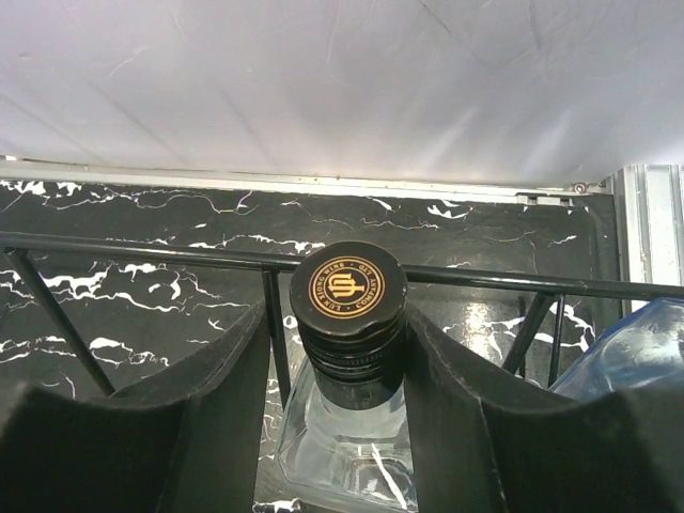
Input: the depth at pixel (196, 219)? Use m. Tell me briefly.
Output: Pixel (196, 219) is at a depth of 0.388 m.
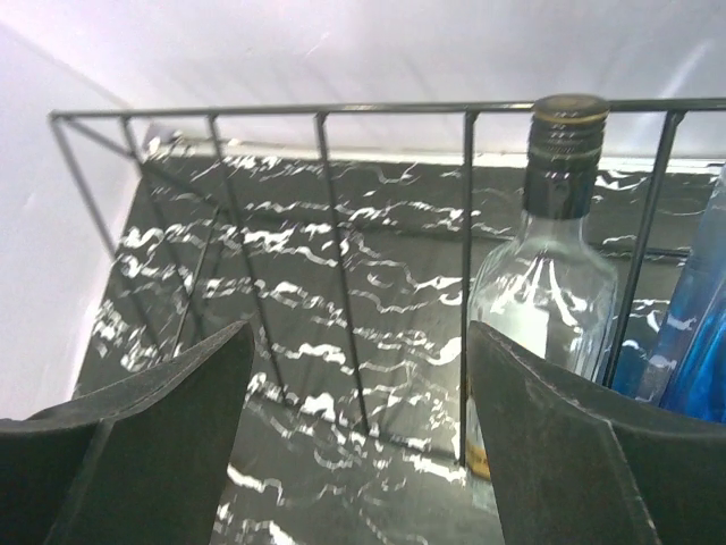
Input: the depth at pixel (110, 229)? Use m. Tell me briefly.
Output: Pixel (110, 229) is at a depth of 0.599 m.
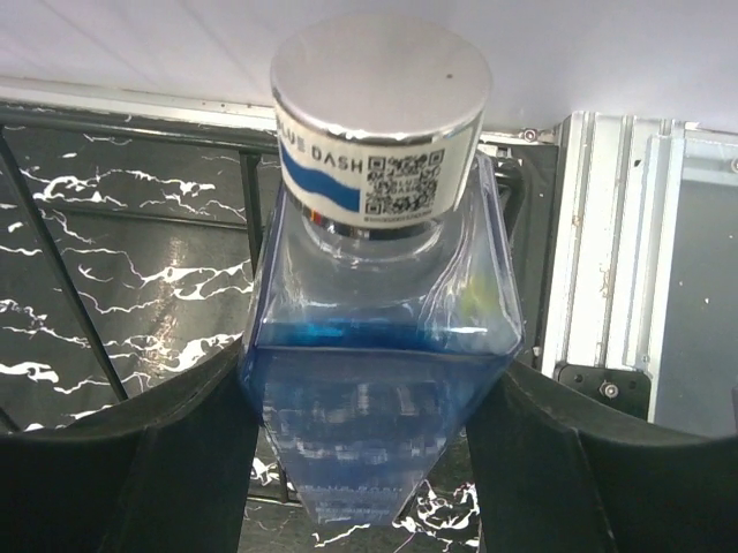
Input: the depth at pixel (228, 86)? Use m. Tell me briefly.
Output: Pixel (228, 86) is at a depth of 0.338 m.
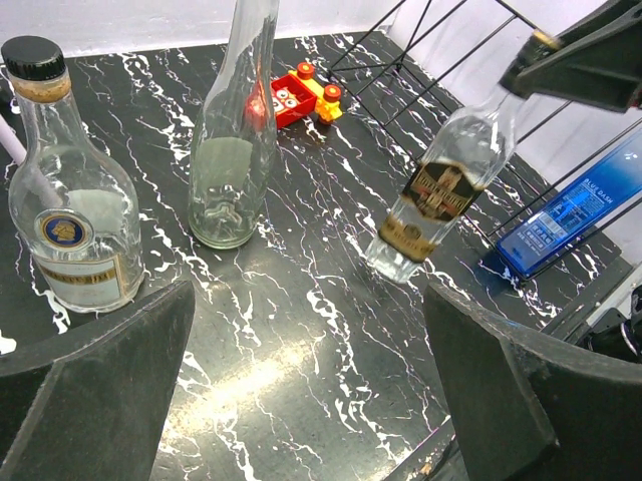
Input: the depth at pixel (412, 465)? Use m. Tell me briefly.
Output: Pixel (412, 465) is at a depth of 0.394 m.
